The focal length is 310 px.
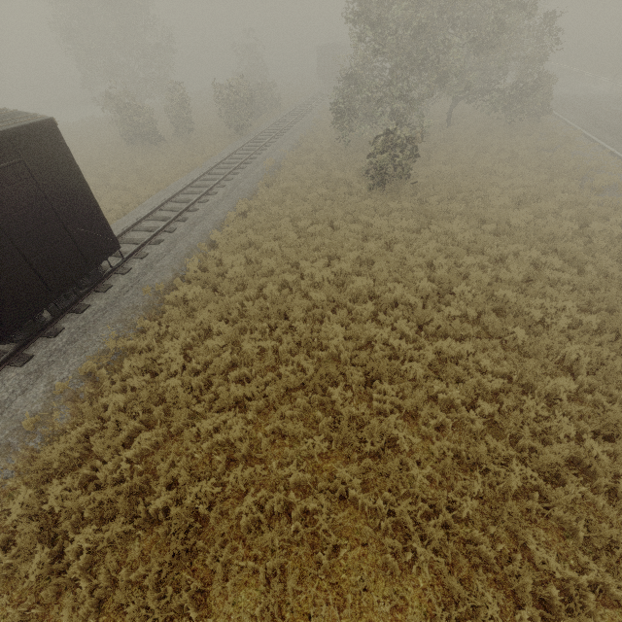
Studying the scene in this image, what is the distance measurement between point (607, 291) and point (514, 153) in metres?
13.2

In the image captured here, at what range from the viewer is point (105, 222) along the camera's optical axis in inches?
374

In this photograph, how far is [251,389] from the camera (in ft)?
23.6

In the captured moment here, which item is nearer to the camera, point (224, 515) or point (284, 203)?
point (224, 515)

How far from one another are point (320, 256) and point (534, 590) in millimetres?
10085

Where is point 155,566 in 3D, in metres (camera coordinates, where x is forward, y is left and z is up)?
(5.16, 2.57, -4.23)

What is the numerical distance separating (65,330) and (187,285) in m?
3.59

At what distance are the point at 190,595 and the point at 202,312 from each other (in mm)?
6512

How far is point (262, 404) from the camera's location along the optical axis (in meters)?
7.31

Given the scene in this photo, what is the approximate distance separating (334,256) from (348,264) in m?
1.50

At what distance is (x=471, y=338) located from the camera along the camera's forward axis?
838 cm

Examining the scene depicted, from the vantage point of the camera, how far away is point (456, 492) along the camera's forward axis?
5.75 meters

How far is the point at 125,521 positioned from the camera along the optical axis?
5449 mm

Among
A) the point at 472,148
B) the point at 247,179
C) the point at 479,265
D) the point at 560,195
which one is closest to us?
the point at 479,265

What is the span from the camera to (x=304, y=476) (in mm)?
5895

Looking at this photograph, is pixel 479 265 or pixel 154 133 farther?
pixel 154 133

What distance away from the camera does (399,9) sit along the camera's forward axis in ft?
50.7

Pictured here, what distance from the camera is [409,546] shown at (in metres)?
5.28

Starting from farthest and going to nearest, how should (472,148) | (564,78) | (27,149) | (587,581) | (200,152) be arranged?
(564,78) > (200,152) > (472,148) > (27,149) > (587,581)

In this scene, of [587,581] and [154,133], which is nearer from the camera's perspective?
[587,581]

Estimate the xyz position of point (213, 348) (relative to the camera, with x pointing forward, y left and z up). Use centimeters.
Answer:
(855, 268, -103)

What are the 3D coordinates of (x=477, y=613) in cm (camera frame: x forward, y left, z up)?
(456, -245, -444)
